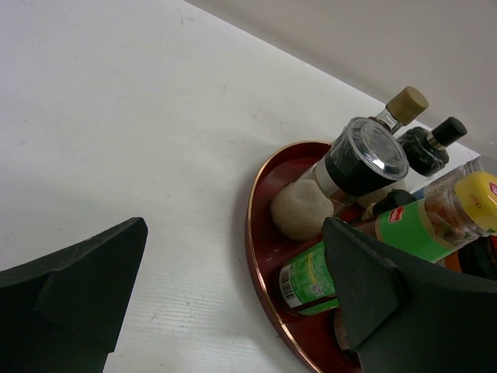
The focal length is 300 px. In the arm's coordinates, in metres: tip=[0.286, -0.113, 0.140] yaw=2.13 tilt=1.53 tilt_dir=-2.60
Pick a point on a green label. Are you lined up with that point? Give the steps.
Green label: at (306, 281)
Spot straight below the gripper: (163, 298)
Gap right in the image ≈ 0.099 m
Gap up in the image ≈ 0.011 m
Image right, in the arm's axes = (cos(yaw), sin(yaw)) = (cos(2.13), sin(2.13)) = (-0.531, 0.848)
Image up, in the arm's axes = (-sin(yaw), cos(yaw)) = (-0.848, -0.531)
Move = gap right · image right + gap up · image up = 0.099 · (-0.531, 0.848) + 0.011 · (-0.848, -0.531) = (-0.062, 0.078) m
Goal = tip + move = (0.286, -0.113) + (-0.062, 0.078) = (0.224, -0.035) m
Distance to move = √((-0.062)² + 0.078²) = 0.100 m
Lined up (within 0.02 m)? 0.100 ≥ 0.02, so no
